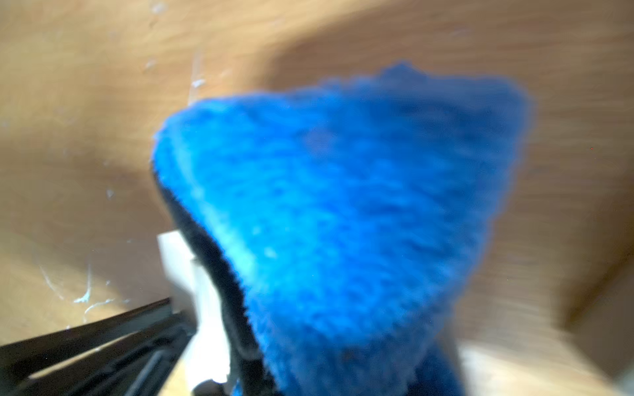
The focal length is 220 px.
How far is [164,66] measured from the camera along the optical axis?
138 millimetres

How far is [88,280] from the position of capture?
0.616 ft

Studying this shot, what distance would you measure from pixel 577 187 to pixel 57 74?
0.33 m

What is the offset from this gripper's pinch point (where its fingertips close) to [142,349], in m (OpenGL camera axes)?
(-0.085, -0.018, -0.012)

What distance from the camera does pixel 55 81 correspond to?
17.7 centimetres

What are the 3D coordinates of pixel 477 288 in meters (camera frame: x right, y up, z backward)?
(0.066, -0.035, -0.090)

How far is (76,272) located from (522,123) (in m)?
0.32

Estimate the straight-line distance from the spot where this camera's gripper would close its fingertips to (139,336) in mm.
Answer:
91

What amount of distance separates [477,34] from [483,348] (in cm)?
11.6

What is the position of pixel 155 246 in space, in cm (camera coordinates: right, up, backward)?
(-11.1, -3.1, -15.4)

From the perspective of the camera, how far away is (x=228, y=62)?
121 millimetres

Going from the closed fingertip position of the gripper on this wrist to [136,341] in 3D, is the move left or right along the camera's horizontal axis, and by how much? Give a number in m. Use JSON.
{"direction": "left", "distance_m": 0.088}

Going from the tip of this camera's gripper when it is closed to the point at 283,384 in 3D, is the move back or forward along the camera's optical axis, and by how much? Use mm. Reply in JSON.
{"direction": "back", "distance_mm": 33}

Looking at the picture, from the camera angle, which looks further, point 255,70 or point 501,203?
point 255,70

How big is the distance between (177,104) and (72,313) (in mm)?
214

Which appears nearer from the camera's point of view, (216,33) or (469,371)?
(469,371)

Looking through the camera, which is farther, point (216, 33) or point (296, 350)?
point (216, 33)

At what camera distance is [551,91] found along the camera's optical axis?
0.08m

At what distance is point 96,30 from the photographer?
0.16m

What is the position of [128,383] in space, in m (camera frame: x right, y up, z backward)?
(-0.089, -0.082, -0.105)

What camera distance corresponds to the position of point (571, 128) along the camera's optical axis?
76 millimetres

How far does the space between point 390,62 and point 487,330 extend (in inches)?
4.36

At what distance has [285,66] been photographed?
0.362ft

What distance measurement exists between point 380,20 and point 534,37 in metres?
0.06

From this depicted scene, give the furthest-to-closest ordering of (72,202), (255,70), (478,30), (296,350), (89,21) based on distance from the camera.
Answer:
(72,202)
(89,21)
(255,70)
(478,30)
(296,350)

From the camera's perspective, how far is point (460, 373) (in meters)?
0.10

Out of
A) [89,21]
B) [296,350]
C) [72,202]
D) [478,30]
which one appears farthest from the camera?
[72,202]
